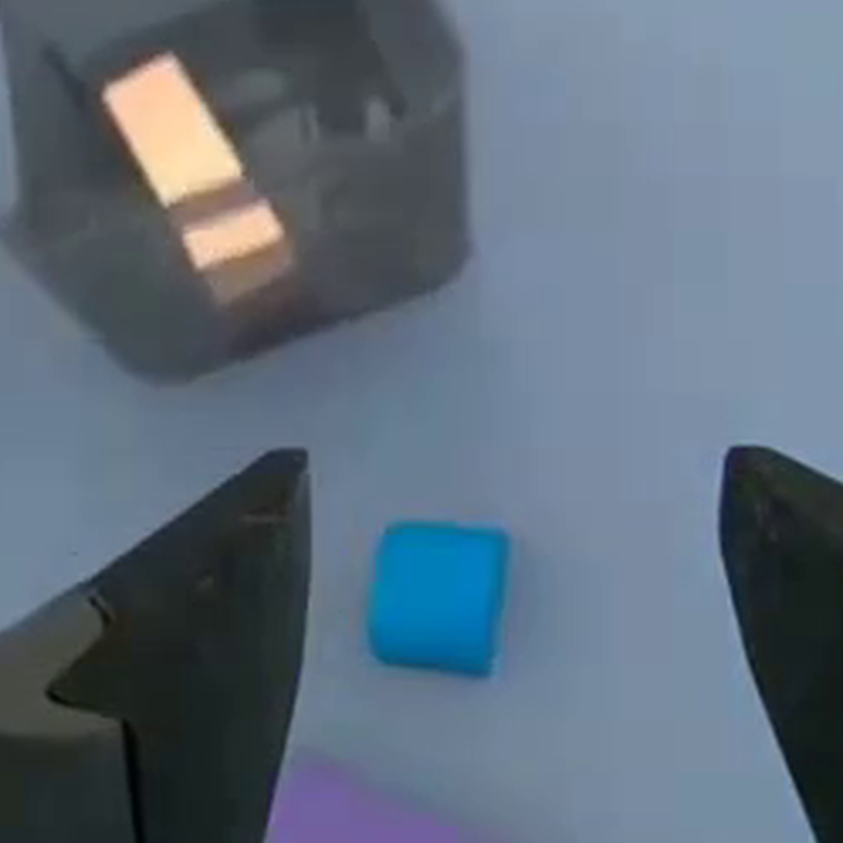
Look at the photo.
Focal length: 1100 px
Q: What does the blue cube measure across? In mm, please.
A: 32
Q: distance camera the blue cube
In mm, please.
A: 273
